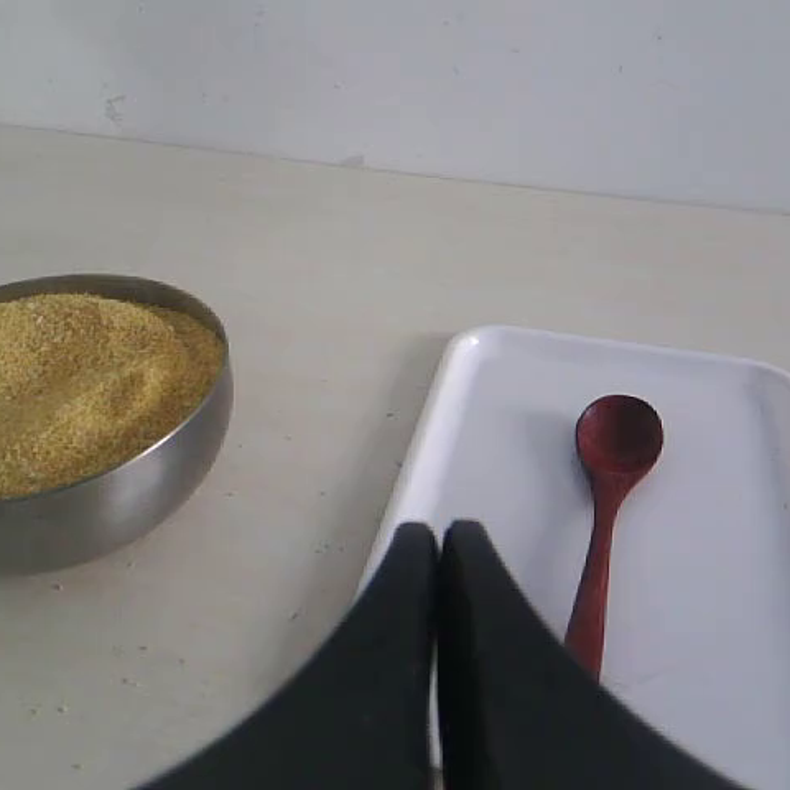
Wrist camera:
**Question:** Estimate the straight-line distance from the gripper tips to the spoon at [604, 512].
**Answer:** Approx. 25.1 centimeters

